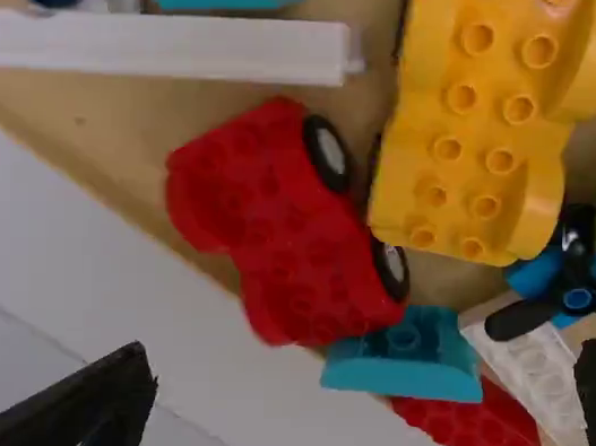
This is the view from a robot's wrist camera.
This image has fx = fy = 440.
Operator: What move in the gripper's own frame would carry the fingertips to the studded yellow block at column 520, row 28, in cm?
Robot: right by 3.9 centimeters / up by 6.4 centimeters / forward by 5.0 centimeters
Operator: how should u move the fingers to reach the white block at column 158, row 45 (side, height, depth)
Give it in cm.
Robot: left by 5.4 centimeters / up by 6.0 centimeters / forward by 5.1 centimeters
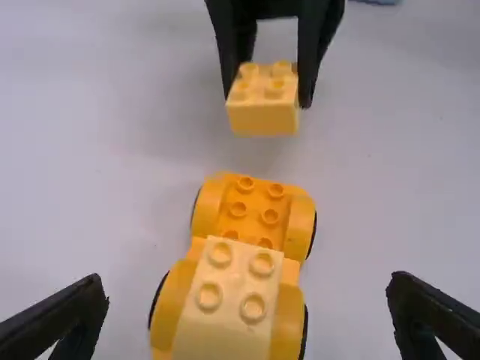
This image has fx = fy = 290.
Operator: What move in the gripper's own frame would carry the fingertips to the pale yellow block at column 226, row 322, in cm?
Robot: left by 0.7 centimeters / down by 1.4 centimeters / back by 0.2 centimeters
